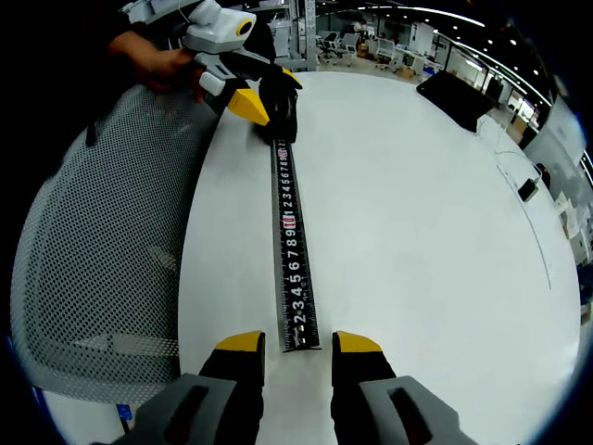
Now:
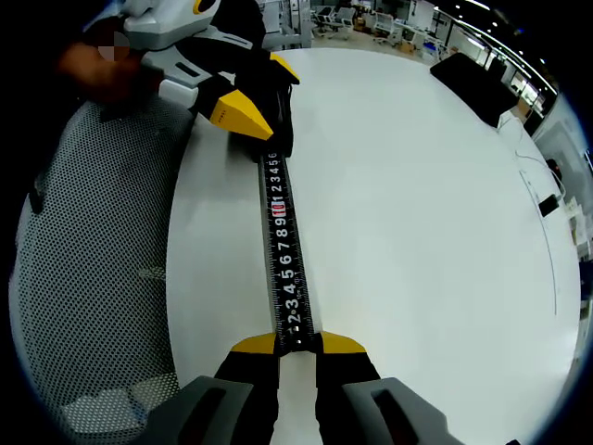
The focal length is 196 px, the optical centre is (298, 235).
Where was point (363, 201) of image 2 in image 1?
[349, 169]
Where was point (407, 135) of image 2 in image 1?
[387, 133]
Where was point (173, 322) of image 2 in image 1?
[188, 249]
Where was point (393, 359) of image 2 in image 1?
[381, 283]
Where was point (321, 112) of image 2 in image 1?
[321, 117]
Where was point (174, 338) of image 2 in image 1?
[185, 264]
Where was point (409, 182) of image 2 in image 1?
[385, 161]
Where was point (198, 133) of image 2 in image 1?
[225, 127]
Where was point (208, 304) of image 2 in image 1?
[223, 232]
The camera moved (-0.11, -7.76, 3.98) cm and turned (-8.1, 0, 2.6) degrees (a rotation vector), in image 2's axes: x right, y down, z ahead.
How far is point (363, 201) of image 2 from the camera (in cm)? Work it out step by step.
In image 1: (349, 169)
Lens distortion: small
With the camera's turn undone = (349, 169) rotated by (8.1, 0, -2.6) degrees = (348, 134)
Disparity in y = 134 − 201 = -67 px
Pixels from centre = 134 − 235 = -101 px
Depth = (focal length × move down − pixels from centre × move ahead) ÷ disparity = (196 × (-7.76) − (-101) × 3.98) ÷ (-67) = (-1520.96 − (-401.98)) ÷ (-67) = -1118.98 ÷ (-67) = 16.7 cm
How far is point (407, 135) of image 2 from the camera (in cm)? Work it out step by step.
In image 1: (387, 133)
Lens distortion: too large to triangulate
Estimated depth ≈ 18.7 cm
